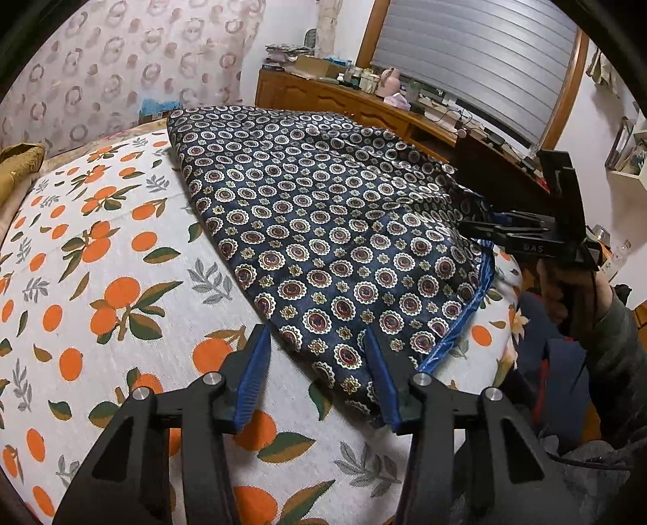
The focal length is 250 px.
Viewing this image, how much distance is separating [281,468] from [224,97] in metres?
2.236

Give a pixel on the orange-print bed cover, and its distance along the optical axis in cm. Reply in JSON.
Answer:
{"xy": [101, 283], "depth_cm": 11.9}

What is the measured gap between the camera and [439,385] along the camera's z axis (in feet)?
0.234

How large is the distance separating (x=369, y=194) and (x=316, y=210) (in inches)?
2.27

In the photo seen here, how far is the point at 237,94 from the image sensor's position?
63.58 inches

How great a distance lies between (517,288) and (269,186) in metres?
0.288

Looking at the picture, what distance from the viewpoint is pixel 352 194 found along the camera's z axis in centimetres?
21.5

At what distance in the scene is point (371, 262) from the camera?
0.534 ft

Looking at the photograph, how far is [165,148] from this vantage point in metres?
0.237

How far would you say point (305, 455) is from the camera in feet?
0.316

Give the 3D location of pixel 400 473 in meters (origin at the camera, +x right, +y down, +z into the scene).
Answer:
(0.044, 0.107, 0.096)

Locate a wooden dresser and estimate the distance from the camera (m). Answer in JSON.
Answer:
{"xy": [364, 101], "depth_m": 1.158}

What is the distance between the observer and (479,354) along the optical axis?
153 millimetres

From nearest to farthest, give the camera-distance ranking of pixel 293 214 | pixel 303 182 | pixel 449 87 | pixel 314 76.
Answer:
pixel 293 214 → pixel 303 182 → pixel 449 87 → pixel 314 76

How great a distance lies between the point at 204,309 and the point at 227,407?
0.079 m

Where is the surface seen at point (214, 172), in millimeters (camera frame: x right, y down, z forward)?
(-86, -84, 185)

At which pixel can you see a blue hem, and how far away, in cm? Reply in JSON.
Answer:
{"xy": [459, 328], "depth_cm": 14.3}

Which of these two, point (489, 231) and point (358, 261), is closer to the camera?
point (358, 261)

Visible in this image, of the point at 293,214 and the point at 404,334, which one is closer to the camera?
the point at 404,334

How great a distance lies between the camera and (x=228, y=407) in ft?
0.216
